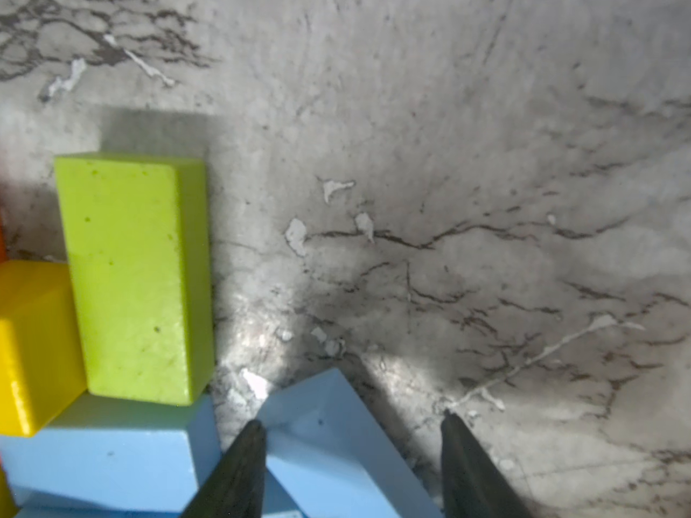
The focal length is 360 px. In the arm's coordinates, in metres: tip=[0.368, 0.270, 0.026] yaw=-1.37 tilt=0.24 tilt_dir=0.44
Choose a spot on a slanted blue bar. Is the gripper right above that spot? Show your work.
Slanted blue bar: pixel (343, 463)
Spot straight below the gripper: (358, 440)
Gap right in the image ≈ -0.004 m
Gap up in the image ≈ -0.003 m
Image right, in the arm's axes = (cos(yaw), sin(yaw)) = (cos(-1.37), sin(-1.37)) = (0.199, -0.980)
Image up, in the arm's axes = (-sin(yaw), cos(yaw)) = (0.980, 0.199)
Move = gap right × image right + gap up × image up = -0.004 × (0.199, -0.980) + (-0.003) × (0.980, 0.199) = (-0.004, 0.003) m
New position = tip + move = (0.368, 0.270) + (-0.004, 0.003) = (0.364, 0.273) m
Distance to move = √((-0.004)² + 0.003²) = 0.005 m
Lined up (within 0.02 m)? 0.005 < 0.02, so yes
